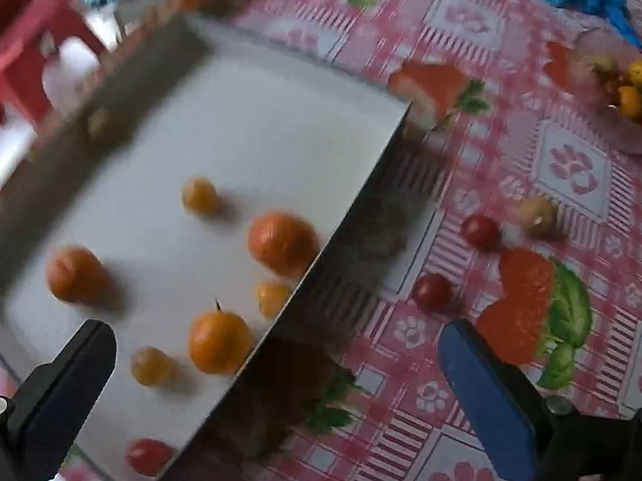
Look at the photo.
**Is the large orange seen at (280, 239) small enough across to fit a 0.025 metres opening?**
No

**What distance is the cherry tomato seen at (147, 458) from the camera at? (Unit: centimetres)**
17.5

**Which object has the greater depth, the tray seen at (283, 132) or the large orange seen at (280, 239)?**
tray

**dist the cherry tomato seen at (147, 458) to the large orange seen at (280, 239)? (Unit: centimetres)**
14.5

